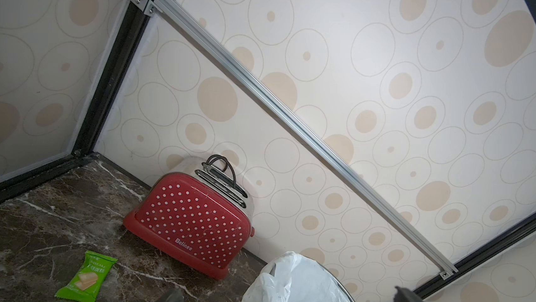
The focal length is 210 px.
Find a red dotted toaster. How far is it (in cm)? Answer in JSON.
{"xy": [192, 217], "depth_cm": 49.4}
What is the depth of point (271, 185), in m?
0.67
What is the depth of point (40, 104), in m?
0.41
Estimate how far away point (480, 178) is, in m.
0.66
